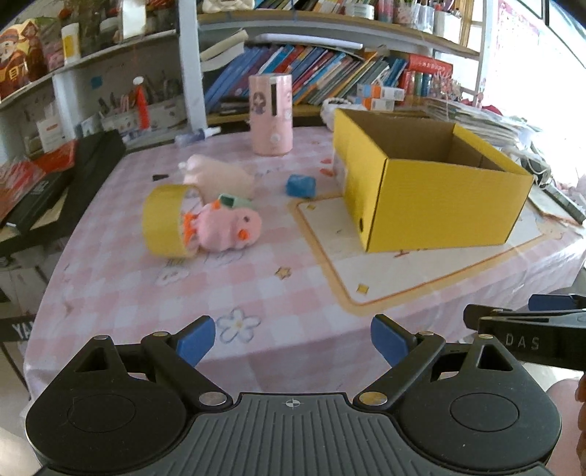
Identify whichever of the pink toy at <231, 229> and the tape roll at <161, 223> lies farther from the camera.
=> The pink toy
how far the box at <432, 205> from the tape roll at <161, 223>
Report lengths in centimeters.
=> Roughly 28.3 centimeters
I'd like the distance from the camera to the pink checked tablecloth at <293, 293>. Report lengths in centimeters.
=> Roughly 26.7 centimeters
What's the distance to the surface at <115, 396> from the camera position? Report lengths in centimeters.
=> Roughly 5.2 centimeters
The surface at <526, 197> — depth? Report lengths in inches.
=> Roughly 10.5 inches
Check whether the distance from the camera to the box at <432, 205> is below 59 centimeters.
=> Yes
